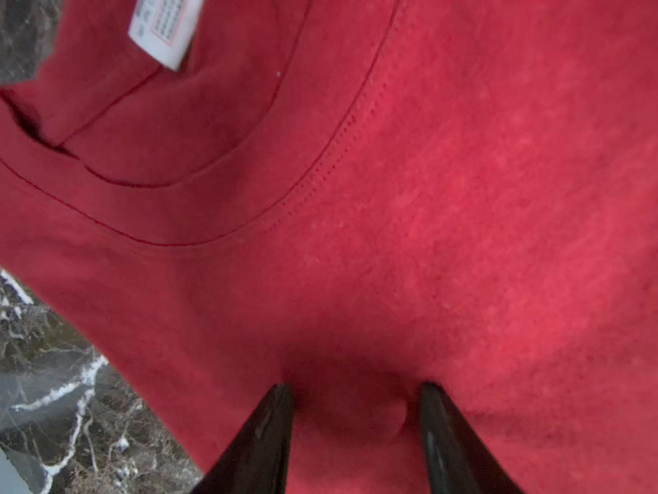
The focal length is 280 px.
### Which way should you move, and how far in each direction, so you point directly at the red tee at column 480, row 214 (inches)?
Right: 1.4 inches; up: 2.3 inches.

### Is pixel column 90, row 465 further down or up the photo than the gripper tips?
Down.

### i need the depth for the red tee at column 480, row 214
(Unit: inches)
Approximately 3.1 inches.

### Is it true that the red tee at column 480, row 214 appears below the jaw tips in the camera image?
No.

